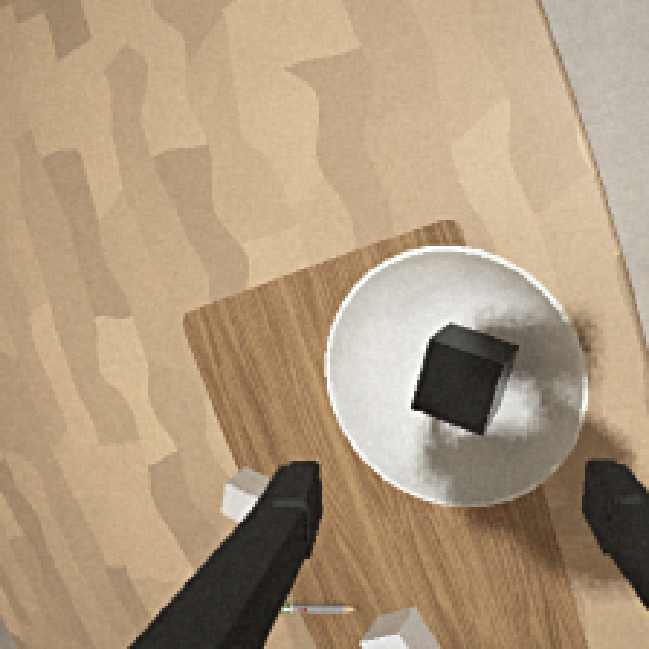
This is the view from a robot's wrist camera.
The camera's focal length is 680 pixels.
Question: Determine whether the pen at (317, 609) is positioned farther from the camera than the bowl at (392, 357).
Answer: Yes

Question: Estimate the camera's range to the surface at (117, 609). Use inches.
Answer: 29.5 in

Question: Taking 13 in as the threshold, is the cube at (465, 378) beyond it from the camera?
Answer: Yes

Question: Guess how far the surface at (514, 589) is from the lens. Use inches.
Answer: 19.8 in

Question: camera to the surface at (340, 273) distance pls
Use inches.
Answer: 20.1 in

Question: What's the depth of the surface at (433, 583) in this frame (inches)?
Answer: 21.1 in

